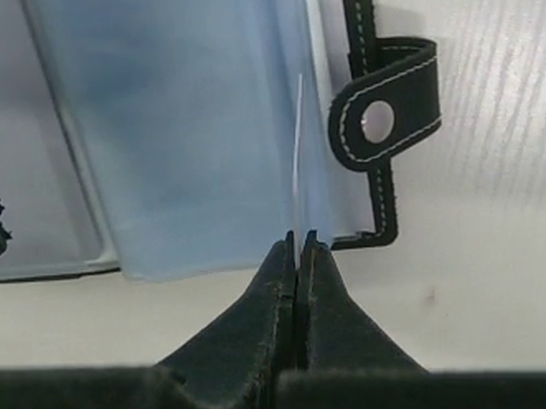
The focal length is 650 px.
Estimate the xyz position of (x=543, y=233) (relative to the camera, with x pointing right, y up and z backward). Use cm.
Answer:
(8.3, -0.9, -19.2)

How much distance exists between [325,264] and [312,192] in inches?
2.32

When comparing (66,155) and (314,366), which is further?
(66,155)

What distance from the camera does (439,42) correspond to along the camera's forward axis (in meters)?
0.169

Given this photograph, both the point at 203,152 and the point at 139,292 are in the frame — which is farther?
the point at 139,292

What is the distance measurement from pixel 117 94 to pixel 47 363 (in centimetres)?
11.6

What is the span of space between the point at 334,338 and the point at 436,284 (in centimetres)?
12.4

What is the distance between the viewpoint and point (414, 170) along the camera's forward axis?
0.188m

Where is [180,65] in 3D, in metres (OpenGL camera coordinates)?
(-0.024, 0.036, -0.169)

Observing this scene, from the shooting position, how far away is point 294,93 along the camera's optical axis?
0.563 feet

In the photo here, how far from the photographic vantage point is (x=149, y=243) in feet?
0.638

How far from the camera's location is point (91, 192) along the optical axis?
0.194m

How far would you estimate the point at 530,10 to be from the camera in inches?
6.38

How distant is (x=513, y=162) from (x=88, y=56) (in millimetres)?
121

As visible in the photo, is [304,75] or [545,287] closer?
[304,75]

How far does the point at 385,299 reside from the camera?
0.211 meters

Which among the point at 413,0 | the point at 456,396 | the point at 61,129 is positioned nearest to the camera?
the point at 456,396

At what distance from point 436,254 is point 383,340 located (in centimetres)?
11.6

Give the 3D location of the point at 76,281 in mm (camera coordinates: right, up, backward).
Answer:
(-65, -25, -223)

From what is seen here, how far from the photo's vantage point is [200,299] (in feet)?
0.722

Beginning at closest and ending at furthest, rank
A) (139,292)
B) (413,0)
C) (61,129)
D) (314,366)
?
1. (314,366)
2. (413,0)
3. (61,129)
4. (139,292)

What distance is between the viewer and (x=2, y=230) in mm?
132

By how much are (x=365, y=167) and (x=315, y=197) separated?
0.037 metres
